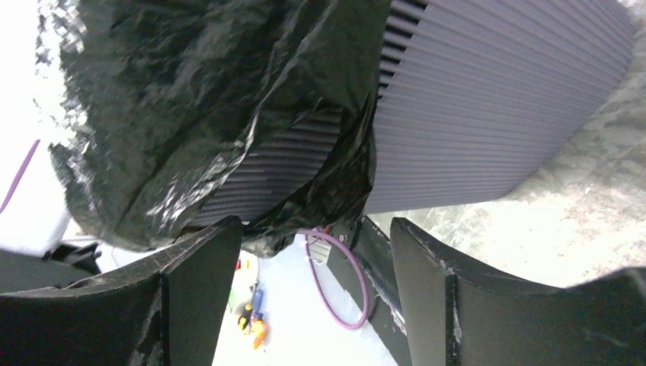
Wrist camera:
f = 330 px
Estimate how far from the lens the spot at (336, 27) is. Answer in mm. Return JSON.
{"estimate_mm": 91}
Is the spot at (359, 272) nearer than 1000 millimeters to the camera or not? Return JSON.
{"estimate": true}
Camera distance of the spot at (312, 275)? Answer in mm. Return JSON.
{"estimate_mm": 607}
